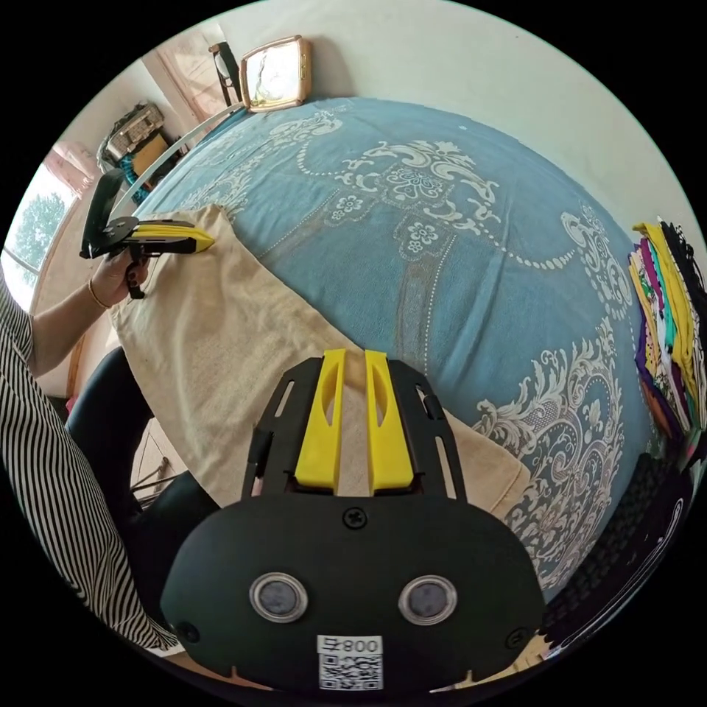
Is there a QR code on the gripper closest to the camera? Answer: Yes, on a white label.
Compute the depth of pixel (449, 225) in camera coordinates. Tell me briefly. Answer: Close to 20.2 cm.
How far away does pixel (230, 451) sit from the point where this was shot? Tell me briefly. Answer: It's 16.7 cm away.
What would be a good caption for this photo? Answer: A fisheye view of a person using hand-held grippers to handle a beige cloth on a blue patterned bedspread.
i need the depth for pixel (397, 518)
Tell me briefly. Answer: Somewhere near 4.4 cm.
Which lies at a shorter distance from the camera: pixel (286, 233) or the point at (221, 332)? Tell me briefly. Answer: The closer one is the point at (221, 332).
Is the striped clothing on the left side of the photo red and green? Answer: No, its stripes are black and white.
